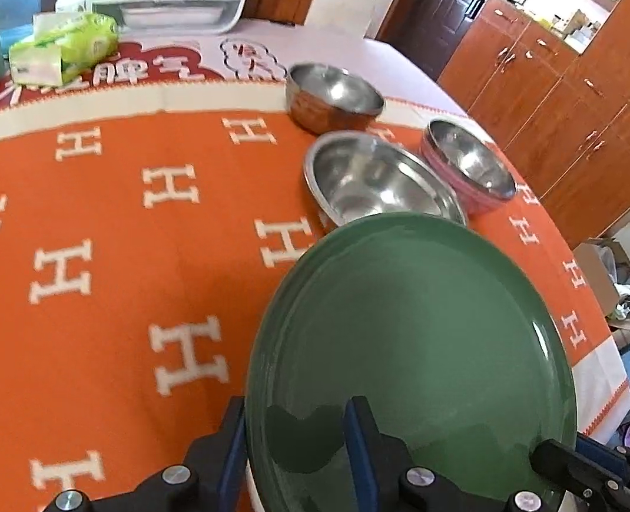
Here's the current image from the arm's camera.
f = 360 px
Which one is closer to the lens, the wide steel bowl at (380, 182) or the brown bowl at (332, 93), in this image? wide steel bowl
For the log: distance between the wide steel bowl at (380, 182) and the brown bowl at (332, 93) in mm? Leave out the unit. 137
I need to know: is the tissue pack at (61, 50) nearer the camera than the green plate at (415, 342) is? No.
Tell me the distance between the spot at (128, 95) and the spot at (182, 366). I need it in mm. Leave out the unit. 317
Depth-wise, how much farther is the spot at (128, 95) than the spot at (182, 366) in mm? Leave out the unit. 146
